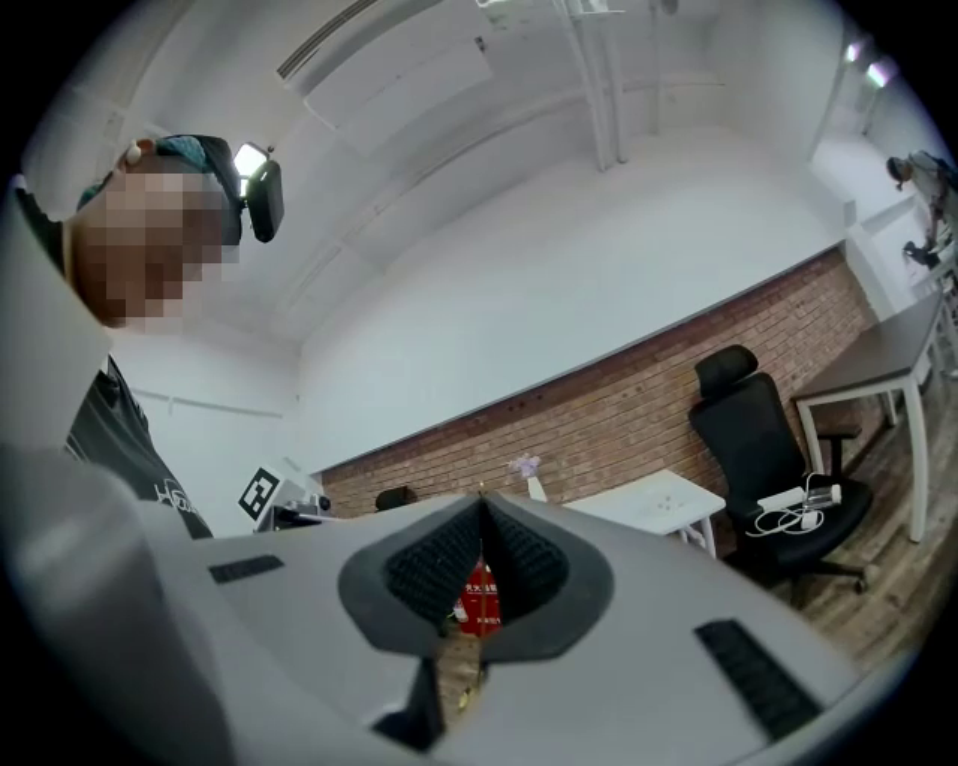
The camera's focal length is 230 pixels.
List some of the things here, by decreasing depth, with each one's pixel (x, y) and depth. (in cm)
- black office chair: [391, 498], 154.0 cm
- white flower vase: [536, 491], 113.0 cm

